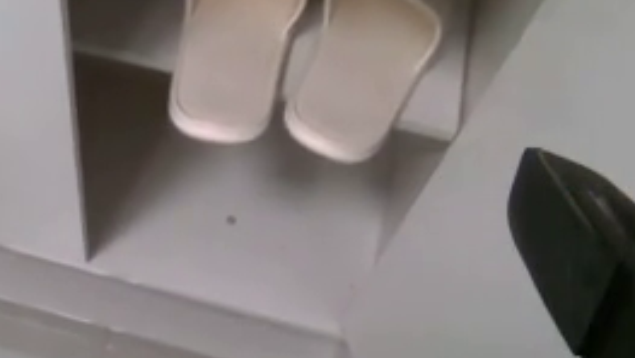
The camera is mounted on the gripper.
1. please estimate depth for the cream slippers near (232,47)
640 mm
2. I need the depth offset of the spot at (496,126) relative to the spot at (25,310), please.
-389 mm
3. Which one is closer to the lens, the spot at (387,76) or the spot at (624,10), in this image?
the spot at (624,10)
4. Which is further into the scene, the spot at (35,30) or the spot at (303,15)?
the spot at (303,15)
